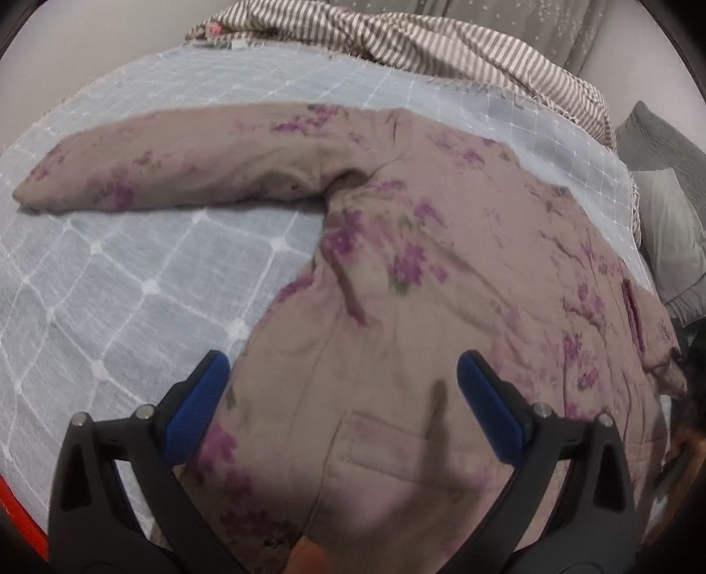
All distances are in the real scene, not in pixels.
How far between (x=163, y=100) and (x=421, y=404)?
50.6cm

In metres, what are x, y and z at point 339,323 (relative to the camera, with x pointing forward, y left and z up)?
(0.126, 0.001, -0.021)

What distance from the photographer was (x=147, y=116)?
0.735 feet

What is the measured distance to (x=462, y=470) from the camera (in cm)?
9.9

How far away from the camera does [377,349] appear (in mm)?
124

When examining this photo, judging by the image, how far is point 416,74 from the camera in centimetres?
59.0

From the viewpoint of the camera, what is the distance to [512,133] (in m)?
0.527

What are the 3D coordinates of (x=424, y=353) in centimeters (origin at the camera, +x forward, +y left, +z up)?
(12.8, -4.1, -3.7)

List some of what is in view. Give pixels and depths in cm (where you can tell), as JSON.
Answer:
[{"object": "patch pocket", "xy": [397, 446], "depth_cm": 10.2}, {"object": "blue-grey checked bedspread", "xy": [110, 274], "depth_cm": 14.4}, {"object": "floral padded jacket", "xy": [441, 274], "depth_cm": 15.6}, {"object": "striped duvet", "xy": [441, 39]}]

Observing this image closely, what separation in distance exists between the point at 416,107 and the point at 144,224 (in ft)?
1.676

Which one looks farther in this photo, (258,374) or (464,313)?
(464,313)

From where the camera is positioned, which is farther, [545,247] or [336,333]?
[545,247]

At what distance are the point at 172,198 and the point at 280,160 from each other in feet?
0.306

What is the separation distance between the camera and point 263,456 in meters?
0.088

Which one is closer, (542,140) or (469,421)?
(469,421)

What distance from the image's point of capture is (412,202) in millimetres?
183

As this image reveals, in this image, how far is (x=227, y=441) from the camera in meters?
0.088

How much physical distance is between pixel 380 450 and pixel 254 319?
101mm
